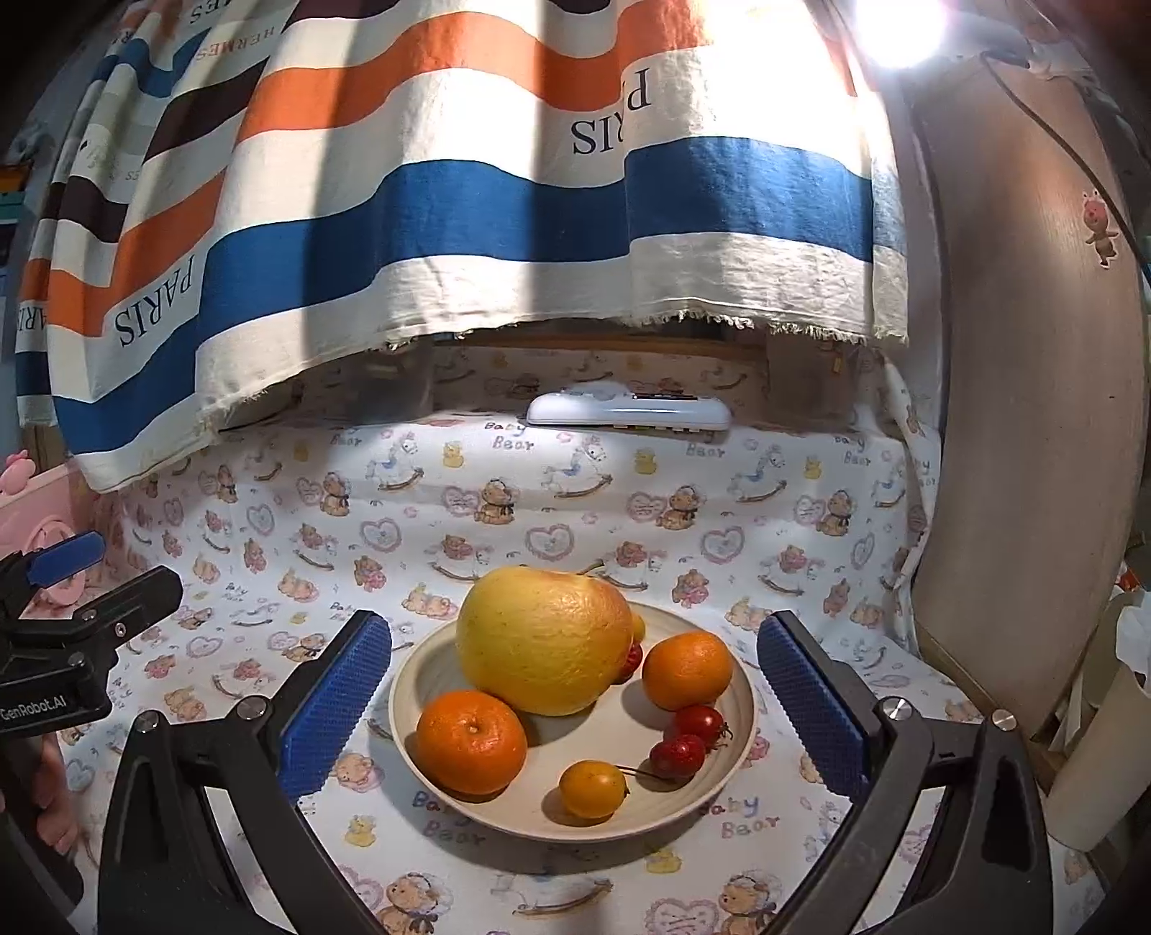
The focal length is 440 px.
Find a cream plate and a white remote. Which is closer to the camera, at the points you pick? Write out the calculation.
Cream plate: at (617, 731), depth ≈ 20.9 cm
White remote: at (605, 403), depth ≈ 29.3 cm
Compare the depths: 20.9 < 29.3
Closer: cream plate
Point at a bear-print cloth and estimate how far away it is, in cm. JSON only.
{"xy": [285, 527], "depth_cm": 32.3}
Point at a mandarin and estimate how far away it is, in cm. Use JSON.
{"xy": [469, 738], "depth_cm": 16.0}
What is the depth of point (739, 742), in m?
0.18
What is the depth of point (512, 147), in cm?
23.6
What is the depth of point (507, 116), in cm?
22.2
